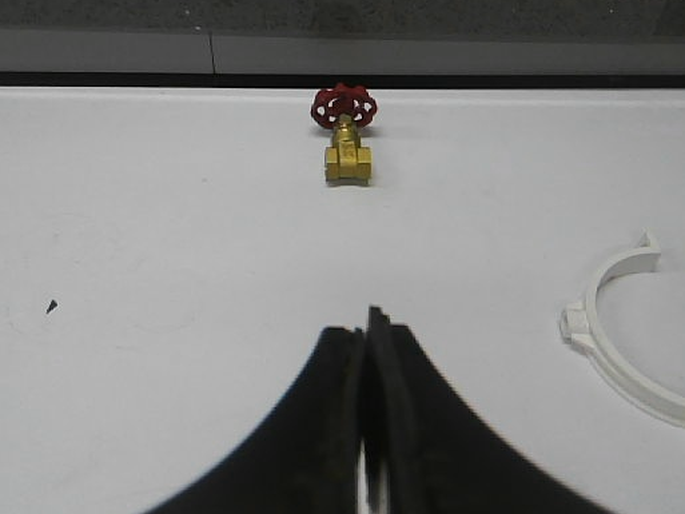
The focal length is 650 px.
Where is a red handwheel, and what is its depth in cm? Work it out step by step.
Pixel: (342, 100)
Opposite edges: (311, 107), (375, 104)
Apparent size = √((375 - 311)² + (107 - 104)²) = 64 px
True size ≈ 5.2 cm
Depth = focal length · true size / apparent size = 650 · 5.2 / 64 = 52.8 cm
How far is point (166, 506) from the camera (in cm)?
6.4
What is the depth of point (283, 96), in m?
0.569
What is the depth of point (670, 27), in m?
0.561
